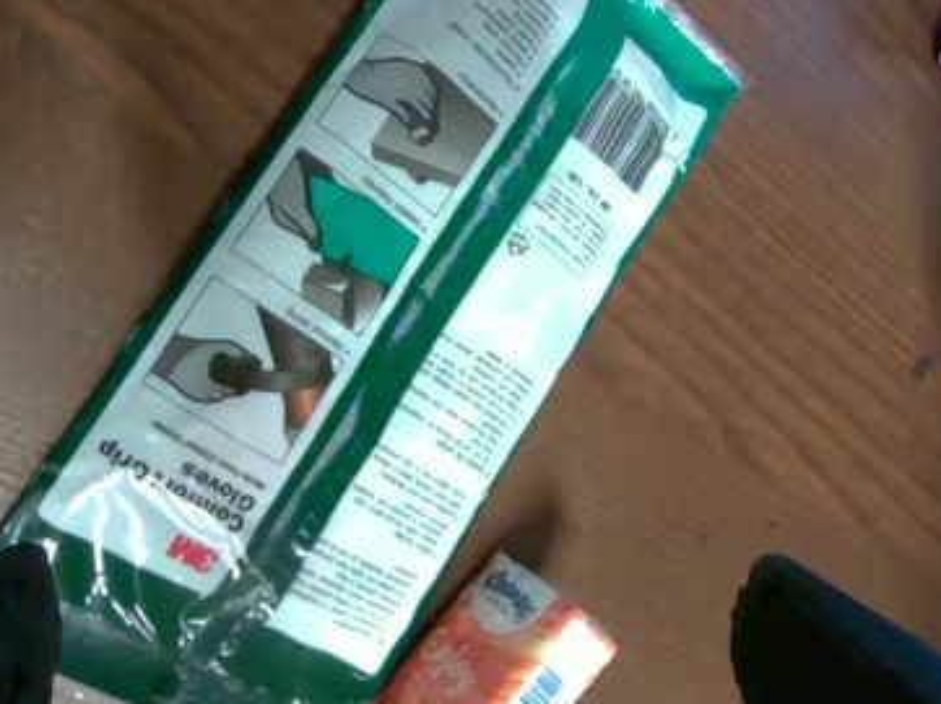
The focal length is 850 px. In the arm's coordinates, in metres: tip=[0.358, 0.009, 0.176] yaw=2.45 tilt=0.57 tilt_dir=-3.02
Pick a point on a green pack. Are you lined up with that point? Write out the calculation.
Green pack: at (276, 463)
Where the gripper would land: (166, 380)
Gap right in the picture ≈ 0.034 m
Gap up in the picture ≈ -0.028 m
Picture right, in the arm's axes = (cos(yaw), sin(yaw)) = (cos(2.45), sin(2.45)) = (-0.770, 0.638)
Picture up, in the arm's axes = (-sin(yaw), cos(yaw)) = (-0.638, -0.770)
Move = gap right * picture right + gap up * picture up = 0.034 * (-0.770, 0.638) + (-0.028) * (-0.638, -0.770) = (-0.008, 0.043) m
Target = tip + move = (0.358, 0.009) + (-0.008, 0.043) = (0.350, 0.052) m
Length of the move = sqrt((-0.008)^2 + 0.043^2) = 0.044 m
Lined up (within 0.02 m)? 0.044 >= 0.02, so no
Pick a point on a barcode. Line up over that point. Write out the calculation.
Barcode: at (622, 131)
Where the gripper would land: (166, 380)
Gap right in the picture ≈ 0.161 m
Gap up in the picture ≈ 0.084 m
Picture right, in the arm's axes = (cos(yaw), sin(yaw)) = (cos(2.45), sin(2.45)) = (-0.770, 0.638)
Picture up, in the arm's axes = (-sin(yaw), cos(yaw)) = (-0.638, -0.770)
Move = gap right * picture right + gap up * picture up = 0.161 * (-0.770, 0.638) + 0.084 * (-0.638, -0.770) = (-0.178, 0.038) m
Target = tip + move = (0.358, 0.009) + (-0.178, 0.038) = (0.180, 0.047) m
Length of the move = sqrt((-0.178)^2 + 0.038^2) = 0.182 m
Lined up before the move (within 0.02 m)? 0.182 >= 0.02, so no
